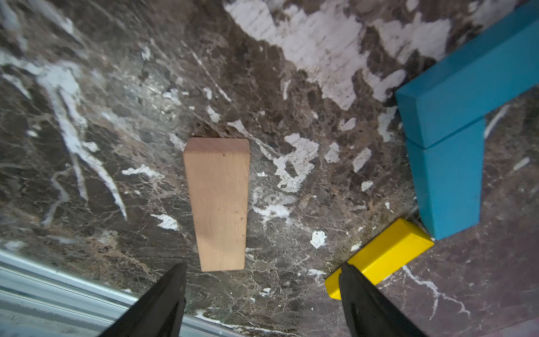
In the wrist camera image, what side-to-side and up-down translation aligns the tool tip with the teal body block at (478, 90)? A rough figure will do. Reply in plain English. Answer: Translate 9 cm right and 8 cm up.
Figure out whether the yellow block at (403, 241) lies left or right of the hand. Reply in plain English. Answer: Right, as far as I can tell.
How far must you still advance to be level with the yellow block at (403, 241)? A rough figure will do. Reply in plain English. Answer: Approximately 4 cm.
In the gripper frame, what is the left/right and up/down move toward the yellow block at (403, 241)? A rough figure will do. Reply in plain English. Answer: You'd move 10 cm right and 2 cm down.
